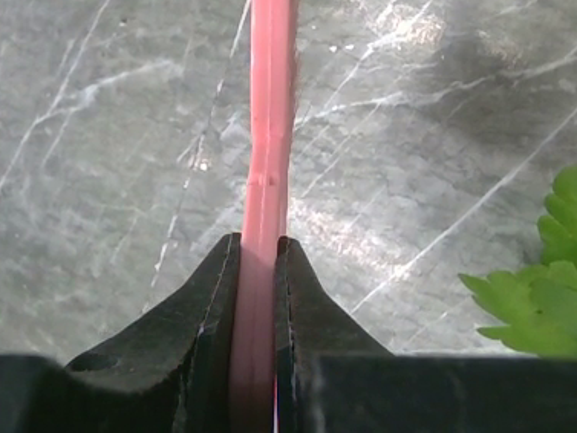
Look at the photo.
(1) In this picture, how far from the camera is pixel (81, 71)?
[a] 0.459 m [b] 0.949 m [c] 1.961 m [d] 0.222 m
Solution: [a] 0.459 m
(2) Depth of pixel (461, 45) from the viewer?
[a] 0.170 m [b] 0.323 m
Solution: [b] 0.323 m
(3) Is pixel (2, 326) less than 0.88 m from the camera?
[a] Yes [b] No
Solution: [a] Yes
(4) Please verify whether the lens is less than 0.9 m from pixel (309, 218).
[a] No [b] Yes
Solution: [b] Yes
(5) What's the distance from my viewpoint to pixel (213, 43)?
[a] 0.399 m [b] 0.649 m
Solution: [a] 0.399 m
